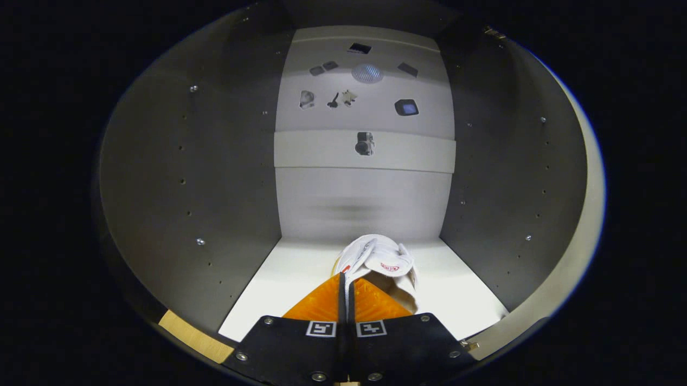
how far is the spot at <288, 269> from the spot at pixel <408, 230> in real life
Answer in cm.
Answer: 23.8 centimetres
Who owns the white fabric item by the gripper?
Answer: The photo can't show who owns it.
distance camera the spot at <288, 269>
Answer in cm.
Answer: 23.5 centimetres
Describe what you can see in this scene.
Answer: A gripper with orange fingers is at a white fabric item with a bit of red on it, resting on a bright white surface. Dark grey panels stand on the left and right, and the pale wall at the back has several small pictures or items on it. The view is wide and curved, with black around the edges.
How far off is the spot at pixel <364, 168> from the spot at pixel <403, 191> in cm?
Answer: 8.7 centimetres
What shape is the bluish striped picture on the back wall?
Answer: Round, like an oval.
